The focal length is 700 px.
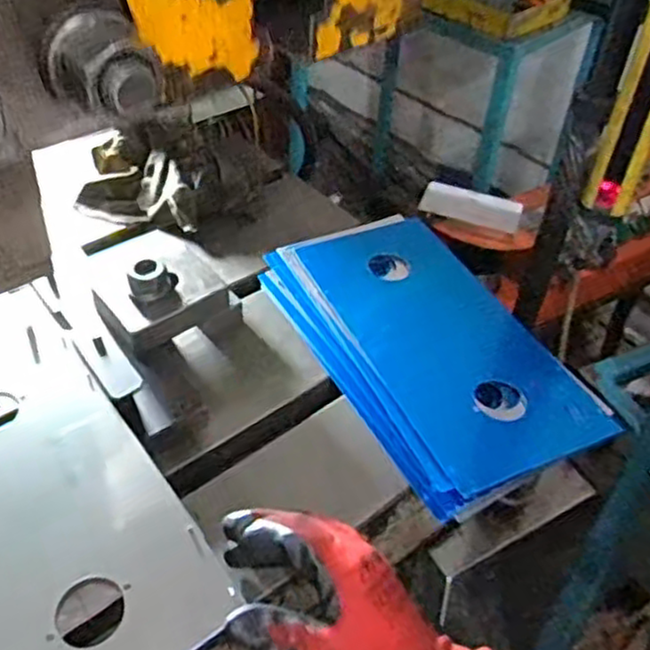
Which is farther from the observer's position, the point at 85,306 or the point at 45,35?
the point at 85,306

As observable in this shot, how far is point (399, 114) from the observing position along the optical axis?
236.4cm

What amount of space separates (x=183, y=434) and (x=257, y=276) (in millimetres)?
196

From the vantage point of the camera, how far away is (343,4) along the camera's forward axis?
0.308 m

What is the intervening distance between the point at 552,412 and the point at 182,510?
297mm

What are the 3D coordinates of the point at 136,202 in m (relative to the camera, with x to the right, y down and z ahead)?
(-0.215, -0.139, 0.770)

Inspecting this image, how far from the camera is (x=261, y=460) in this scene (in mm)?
578

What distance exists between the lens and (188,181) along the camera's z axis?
30.01 inches

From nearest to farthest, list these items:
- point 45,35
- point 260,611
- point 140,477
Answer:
point 45,35 < point 260,611 < point 140,477

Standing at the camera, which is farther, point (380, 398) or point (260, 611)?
point (380, 398)

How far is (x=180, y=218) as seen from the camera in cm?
74.6

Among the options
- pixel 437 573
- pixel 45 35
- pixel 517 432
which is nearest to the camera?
pixel 45 35

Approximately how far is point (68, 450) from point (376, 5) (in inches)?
14.25

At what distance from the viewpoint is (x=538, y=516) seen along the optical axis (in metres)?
1.585

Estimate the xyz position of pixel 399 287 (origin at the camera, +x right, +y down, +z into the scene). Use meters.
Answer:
(0.070, -0.038, 0.680)

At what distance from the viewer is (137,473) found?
0.489m

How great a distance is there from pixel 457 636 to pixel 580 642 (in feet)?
0.900

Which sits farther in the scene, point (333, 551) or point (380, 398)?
point (380, 398)

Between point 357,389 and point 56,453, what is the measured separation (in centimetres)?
24.2

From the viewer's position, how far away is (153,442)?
557 millimetres

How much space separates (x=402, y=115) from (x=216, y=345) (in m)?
1.892

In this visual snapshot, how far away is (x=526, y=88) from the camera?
1.930 m

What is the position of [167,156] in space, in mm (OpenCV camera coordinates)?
(-184, -196, 784)
